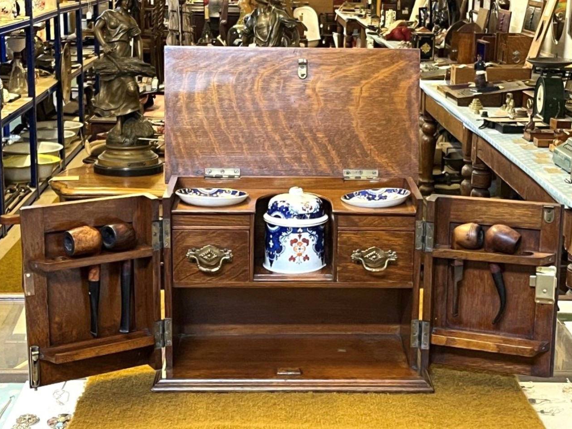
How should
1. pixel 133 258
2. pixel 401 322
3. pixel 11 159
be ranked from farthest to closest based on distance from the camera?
pixel 11 159 > pixel 401 322 > pixel 133 258

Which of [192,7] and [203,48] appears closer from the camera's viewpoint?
[203,48]

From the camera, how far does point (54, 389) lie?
1744mm

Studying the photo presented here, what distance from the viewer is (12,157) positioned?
5.88 m

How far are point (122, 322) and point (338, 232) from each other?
1.46ft

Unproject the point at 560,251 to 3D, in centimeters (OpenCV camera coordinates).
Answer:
(51, 7, 163)

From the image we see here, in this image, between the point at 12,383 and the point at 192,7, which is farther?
the point at 192,7

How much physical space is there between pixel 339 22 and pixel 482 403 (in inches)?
445

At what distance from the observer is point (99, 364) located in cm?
167

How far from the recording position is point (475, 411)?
1.66 metres

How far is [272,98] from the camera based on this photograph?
1.92 m

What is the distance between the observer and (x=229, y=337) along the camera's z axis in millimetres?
1949

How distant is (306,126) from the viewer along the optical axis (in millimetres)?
1926

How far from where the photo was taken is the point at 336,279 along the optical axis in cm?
172

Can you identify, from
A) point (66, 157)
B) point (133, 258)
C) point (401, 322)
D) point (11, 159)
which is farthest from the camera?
point (66, 157)

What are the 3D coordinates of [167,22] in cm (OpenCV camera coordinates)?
(-104, -169, 776)

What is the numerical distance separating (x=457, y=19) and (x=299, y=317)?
6.62 m

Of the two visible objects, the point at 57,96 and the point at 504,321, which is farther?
the point at 57,96

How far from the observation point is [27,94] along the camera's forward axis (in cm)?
595

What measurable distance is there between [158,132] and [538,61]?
189 centimetres

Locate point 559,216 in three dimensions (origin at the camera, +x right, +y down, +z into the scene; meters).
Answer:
(0.50, 0.00, 1.61)

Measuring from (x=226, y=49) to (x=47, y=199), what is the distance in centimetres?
425

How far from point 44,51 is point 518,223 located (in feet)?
20.3
